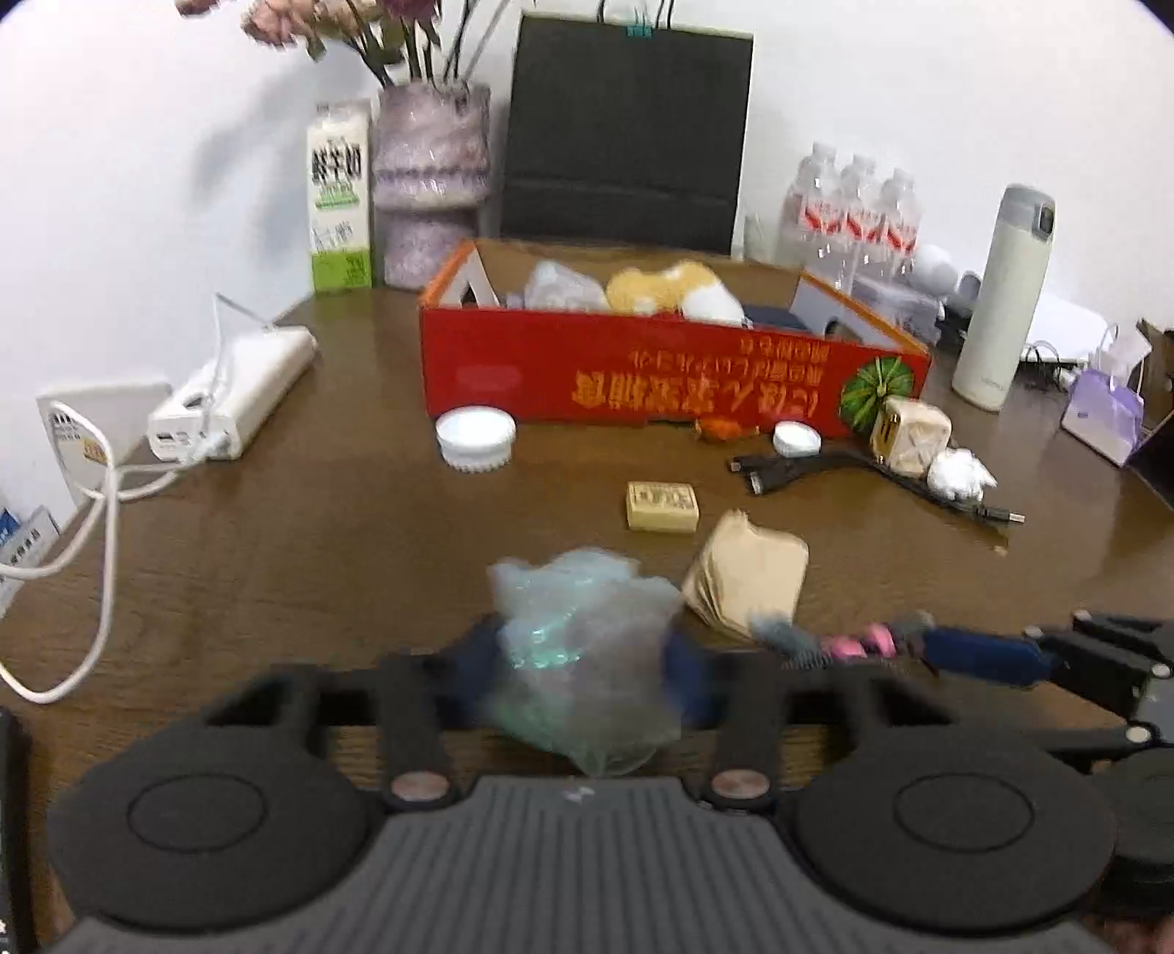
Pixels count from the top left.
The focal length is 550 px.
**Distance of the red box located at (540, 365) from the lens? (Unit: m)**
Close to 0.299 m.

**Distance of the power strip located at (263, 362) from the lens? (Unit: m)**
Close to 0.318 m.

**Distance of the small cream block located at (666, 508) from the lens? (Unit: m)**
Close to 0.247 m.

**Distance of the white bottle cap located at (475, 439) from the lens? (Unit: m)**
Close to 0.275 m.

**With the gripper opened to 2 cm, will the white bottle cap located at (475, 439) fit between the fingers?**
no

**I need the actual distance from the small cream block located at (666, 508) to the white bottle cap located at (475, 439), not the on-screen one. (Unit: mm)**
~103 mm

